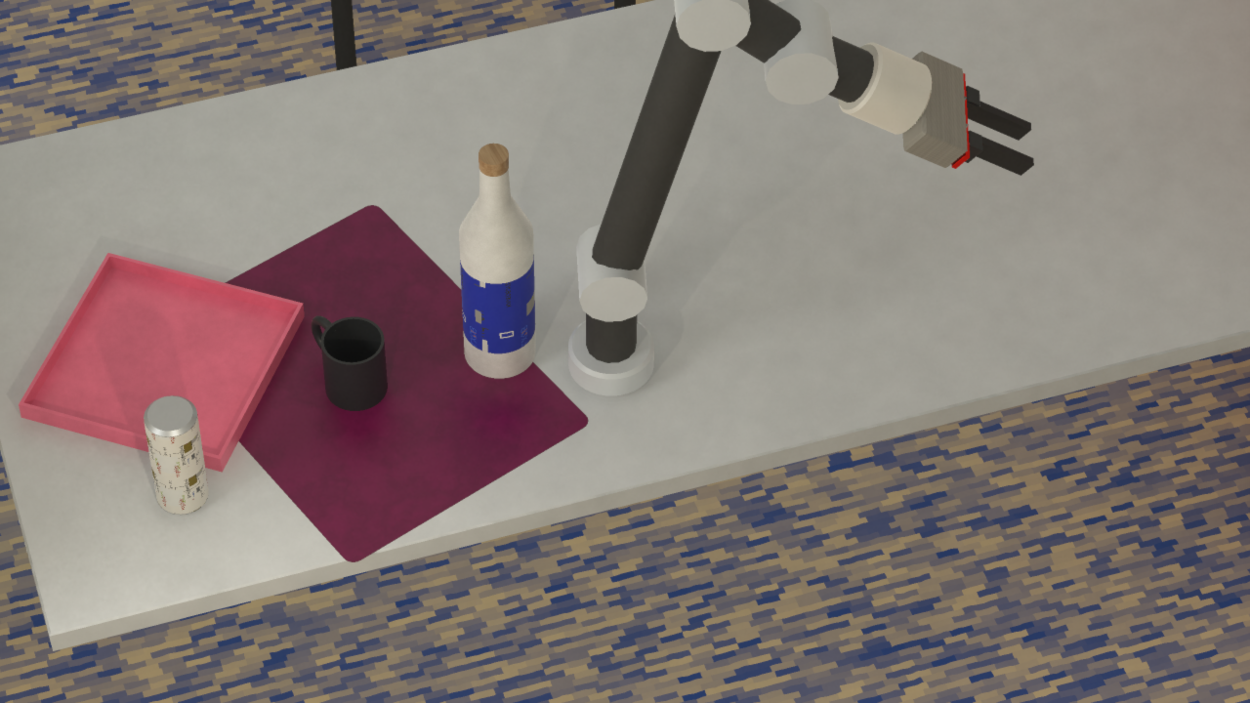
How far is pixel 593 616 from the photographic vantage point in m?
4.047

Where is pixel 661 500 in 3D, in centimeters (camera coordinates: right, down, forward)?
(4.6, 18.9, 416.6)

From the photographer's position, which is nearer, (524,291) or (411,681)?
(524,291)

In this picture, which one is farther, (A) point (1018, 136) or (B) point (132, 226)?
(B) point (132, 226)

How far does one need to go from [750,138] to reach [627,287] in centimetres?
43.2

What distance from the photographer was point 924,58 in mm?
3214

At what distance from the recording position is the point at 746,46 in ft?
10.171

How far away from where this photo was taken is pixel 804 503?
4.164 m

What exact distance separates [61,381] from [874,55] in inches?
37.01

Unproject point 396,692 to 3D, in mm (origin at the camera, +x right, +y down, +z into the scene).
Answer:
(-275, 412, 3971)

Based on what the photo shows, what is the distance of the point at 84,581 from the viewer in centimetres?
329.3

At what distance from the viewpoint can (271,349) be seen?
349.0cm

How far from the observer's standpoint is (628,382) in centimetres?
343.8

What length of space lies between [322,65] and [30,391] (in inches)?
52.56

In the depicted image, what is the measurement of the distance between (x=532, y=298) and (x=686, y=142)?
29.6 cm

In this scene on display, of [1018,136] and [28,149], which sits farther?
[28,149]

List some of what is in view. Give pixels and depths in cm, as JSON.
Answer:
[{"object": "tray", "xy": [161, 353], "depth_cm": 348.4}, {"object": "can", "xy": [176, 454], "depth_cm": 327.0}]

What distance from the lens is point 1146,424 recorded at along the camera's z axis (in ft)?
13.952
